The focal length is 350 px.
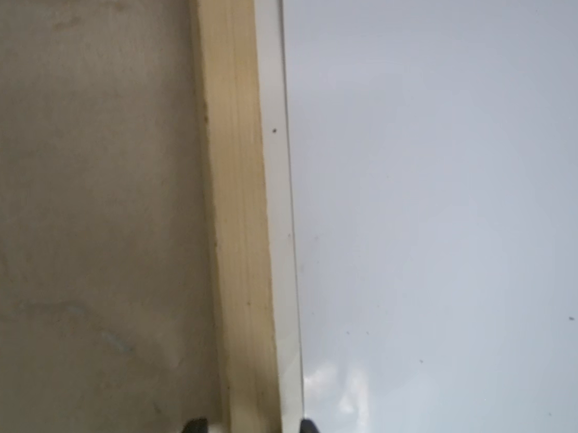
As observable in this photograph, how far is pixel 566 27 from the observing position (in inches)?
5.54

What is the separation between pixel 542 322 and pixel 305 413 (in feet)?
0.316

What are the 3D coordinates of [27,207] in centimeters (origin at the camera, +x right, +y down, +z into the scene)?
(-7.2, -0.2, 8.9)

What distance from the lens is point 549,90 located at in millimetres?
139

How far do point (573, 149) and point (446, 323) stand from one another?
0.254 feet

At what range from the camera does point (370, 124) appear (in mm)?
118

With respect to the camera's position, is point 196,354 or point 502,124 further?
point 502,124

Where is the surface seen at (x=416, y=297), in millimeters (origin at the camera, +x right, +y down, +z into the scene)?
(43, 27, 124)

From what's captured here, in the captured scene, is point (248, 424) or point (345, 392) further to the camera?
point (345, 392)

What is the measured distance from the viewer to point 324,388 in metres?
0.115

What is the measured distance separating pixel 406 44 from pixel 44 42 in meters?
0.108

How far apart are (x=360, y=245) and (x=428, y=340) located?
4.2cm

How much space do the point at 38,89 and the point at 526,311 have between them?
0.577 ft

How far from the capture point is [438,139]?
0.125m

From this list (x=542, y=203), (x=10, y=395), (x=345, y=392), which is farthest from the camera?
(x=542, y=203)

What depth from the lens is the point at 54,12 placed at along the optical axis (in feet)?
0.301

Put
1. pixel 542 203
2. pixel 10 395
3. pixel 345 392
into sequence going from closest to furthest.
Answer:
pixel 10 395
pixel 345 392
pixel 542 203

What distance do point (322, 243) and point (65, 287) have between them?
7.8cm

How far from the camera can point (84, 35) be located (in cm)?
9.4

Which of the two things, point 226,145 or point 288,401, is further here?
point 288,401

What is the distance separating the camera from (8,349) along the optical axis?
0.087 m

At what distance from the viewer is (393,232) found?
4.76 inches

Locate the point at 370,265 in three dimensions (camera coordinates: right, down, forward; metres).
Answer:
(0.026, 0.015, 0.119)
